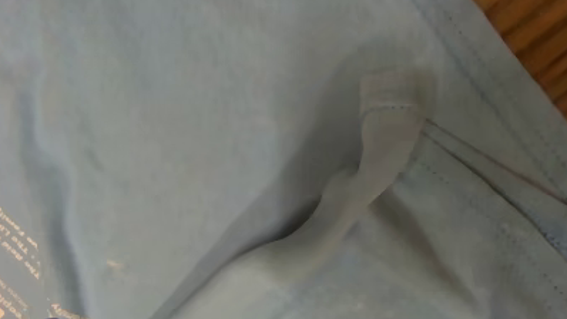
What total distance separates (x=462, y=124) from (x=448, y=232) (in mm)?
43

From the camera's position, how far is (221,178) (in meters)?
0.206

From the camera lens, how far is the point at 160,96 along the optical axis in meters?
0.202

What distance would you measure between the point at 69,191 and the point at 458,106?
18.8 cm

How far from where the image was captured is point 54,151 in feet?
0.749

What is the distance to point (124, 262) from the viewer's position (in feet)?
0.779

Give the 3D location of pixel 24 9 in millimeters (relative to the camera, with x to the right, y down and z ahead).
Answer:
(-119, -69, 208)

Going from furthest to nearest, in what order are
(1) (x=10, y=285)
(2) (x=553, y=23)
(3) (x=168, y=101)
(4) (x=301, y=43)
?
(1) (x=10, y=285)
(3) (x=168, y=101)
(4) (x=301, y=43)
(2) (x=553, y=23)

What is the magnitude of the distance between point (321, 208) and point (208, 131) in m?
0.059

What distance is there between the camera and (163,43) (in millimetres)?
195

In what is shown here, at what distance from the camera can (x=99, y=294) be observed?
0.250 meters

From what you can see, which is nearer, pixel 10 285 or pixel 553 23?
pixel 553 23

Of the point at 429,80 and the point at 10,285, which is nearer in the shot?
the point at 429,80

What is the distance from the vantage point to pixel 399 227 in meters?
0.188

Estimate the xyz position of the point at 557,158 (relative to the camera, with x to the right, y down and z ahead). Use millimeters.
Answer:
(96, 0, 165)

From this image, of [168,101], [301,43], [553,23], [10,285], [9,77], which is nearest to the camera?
[553,23]

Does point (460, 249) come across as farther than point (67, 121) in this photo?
No

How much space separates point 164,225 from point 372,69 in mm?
123

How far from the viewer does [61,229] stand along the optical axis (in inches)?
9.56

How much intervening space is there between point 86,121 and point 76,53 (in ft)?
0.105

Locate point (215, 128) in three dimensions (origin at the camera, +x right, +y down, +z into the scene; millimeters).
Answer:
(-29, -13, 200)

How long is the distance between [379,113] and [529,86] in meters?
0.050

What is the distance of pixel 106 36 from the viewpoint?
0.201 m
